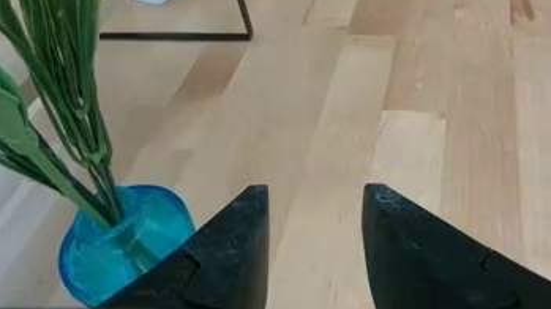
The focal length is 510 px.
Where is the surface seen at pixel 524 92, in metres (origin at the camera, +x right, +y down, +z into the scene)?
(0.187, -0.047, 0.388)

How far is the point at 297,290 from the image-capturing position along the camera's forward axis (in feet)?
1.02

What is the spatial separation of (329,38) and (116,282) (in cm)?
31.6

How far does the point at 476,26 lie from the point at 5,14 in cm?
39.3

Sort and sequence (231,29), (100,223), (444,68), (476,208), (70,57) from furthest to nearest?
(231,29) > (444,68) > (476,208) > (100,223) > (70,57)

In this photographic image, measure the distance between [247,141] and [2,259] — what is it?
203mm

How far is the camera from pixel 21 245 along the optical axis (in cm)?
37.9

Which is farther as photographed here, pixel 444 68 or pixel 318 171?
pixel 444 68

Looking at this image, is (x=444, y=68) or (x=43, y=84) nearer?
(x=43, y=84)

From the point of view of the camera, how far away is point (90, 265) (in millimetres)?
258

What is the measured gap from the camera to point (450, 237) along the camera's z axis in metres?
0.08

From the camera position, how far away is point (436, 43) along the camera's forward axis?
1.469 feet

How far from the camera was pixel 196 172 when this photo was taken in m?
0.40

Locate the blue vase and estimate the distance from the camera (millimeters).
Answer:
[117,241], 254 millimeters

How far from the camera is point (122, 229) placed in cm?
25.3

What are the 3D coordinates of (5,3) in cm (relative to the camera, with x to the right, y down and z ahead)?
(-10.1, -5.6, 18.3)

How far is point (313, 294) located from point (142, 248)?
109mm

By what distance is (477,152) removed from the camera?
0.36m
